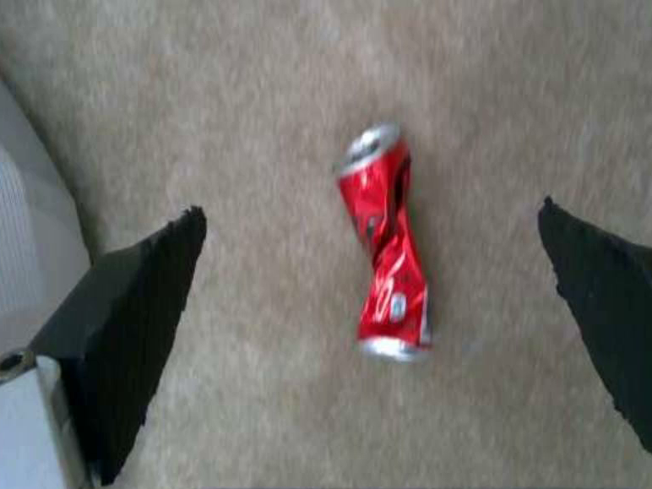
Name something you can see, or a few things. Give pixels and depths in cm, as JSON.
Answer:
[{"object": "can", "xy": [387, 245], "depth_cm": 28.8}]

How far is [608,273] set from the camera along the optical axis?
0.092 metres

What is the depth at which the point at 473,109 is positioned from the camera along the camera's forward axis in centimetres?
29.3

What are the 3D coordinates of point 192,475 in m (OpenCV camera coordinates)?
(-0.127, 0.165, 0.404)

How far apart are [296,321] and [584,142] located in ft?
0.794

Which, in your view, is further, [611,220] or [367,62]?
[367,62]

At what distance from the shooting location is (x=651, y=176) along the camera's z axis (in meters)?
0.261

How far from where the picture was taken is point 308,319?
0.356 m

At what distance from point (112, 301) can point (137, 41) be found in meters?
0.342

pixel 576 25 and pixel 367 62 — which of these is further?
pixel 367 62

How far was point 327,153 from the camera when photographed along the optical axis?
33.3 cm

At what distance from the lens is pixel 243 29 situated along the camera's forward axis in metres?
0.339

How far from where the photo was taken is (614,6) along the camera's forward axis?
0.834 feet

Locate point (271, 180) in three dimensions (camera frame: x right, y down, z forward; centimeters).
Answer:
(-4.5, -4.1, 34.9)

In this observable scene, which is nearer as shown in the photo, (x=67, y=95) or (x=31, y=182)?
(x=31, y=182)

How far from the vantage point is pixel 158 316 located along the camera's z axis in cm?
9.8

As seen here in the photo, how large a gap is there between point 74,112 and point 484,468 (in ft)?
1.420

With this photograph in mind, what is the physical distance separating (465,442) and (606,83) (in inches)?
8.76
